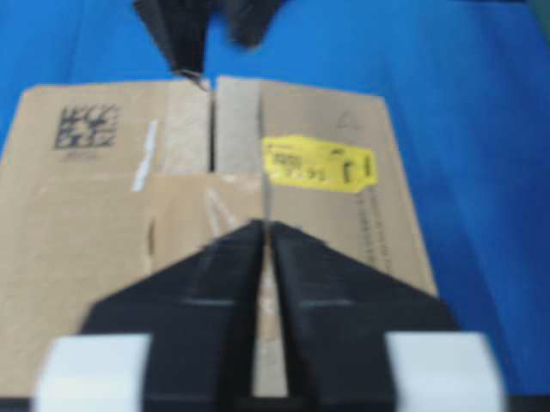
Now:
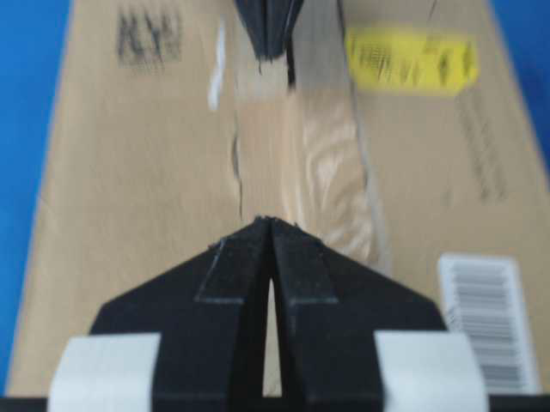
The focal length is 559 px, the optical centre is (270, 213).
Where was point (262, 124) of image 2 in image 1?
[180, 207]
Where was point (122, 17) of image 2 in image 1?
[64, 108]
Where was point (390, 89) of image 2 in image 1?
[299, 184]
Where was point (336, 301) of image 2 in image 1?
on the gripper
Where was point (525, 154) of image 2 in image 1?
[415, 247]
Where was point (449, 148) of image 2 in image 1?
[348, 238]
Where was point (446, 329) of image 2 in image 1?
on the gripper
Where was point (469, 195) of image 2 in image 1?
hidden
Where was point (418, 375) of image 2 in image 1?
on the gripper
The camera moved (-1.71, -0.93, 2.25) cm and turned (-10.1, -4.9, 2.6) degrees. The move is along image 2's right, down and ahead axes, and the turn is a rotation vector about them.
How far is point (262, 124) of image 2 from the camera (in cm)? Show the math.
Match in image 1: (180, 207)
Lens distortion: small
Corrected for the turn = (180, 207) rotated by (10.1, 4.9, -2.6) degrees = (225, 111)
Disparity in x = 225 - 262 = -37 px
Pixels from centre = 225 - 270 = -45 px
Depth = (focal length * move right - pixels from centre * move ahead) / disparity = (559 * (-1.71) - (-45) * 2.25) / (-37) = (-955.89 - (-101.25)) / (-37) = -854.64 / (-37) = 23.1 cm
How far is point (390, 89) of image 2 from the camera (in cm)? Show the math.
Match in image 1: (299, 184)
Lens distortion: small
Corrected for the turn = (299, 184) rotated by (10.1, 4.9, -2.6) degrees = (345, 80)
Disparity in x = 345 - 390 = -45 px
Pixels from centre = 345 - 270 = 75 px
Depth = (focal length * move right - pixels from centre * move ahead) / disparity = (559 * (-1.71) - 75 * 2.25) / (-45) = (-955.89 - 168.75) / (-45) = -1124.64 / (-45) = 25.0 cm
